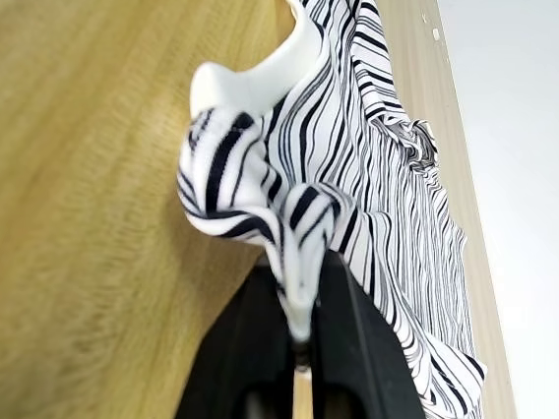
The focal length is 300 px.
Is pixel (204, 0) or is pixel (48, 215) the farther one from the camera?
Pixel (204, 0).

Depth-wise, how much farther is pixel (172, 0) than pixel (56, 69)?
~1.3 inches.

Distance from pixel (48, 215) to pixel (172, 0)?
~3.4 inches.

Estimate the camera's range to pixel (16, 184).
~2.7 inches.

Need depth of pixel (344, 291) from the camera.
~2.5 inches.

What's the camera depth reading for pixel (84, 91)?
~3.2 inches.

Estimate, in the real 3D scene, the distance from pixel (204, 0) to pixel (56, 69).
~2.7 inches.

